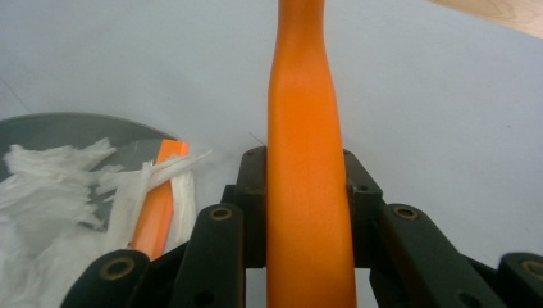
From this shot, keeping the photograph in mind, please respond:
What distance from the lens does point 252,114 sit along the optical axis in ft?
0.65

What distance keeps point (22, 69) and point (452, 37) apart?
36.2 cm

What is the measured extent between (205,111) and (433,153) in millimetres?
155

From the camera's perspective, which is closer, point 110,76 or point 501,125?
point 501,125

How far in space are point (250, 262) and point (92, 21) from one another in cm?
29.6

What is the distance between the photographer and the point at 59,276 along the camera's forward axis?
0.14 meters

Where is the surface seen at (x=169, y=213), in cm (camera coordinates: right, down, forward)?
(-5.9, 3.5, 16.2)

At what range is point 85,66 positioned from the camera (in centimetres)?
23.5

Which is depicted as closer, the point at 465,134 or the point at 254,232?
the point at 254,232

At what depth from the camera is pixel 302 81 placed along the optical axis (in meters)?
0.09

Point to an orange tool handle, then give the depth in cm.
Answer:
[306, 193], 7.8 cm

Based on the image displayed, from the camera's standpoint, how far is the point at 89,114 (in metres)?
0.20

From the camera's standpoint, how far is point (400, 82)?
0.20 m

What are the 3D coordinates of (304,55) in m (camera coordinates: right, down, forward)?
(0.012, -0.034, 0.097)

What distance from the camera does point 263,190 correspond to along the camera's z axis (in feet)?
0.26

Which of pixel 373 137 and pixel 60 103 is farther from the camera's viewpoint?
pixel 60 103

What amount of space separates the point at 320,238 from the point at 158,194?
0.12 m

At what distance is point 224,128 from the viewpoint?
0.19 metres
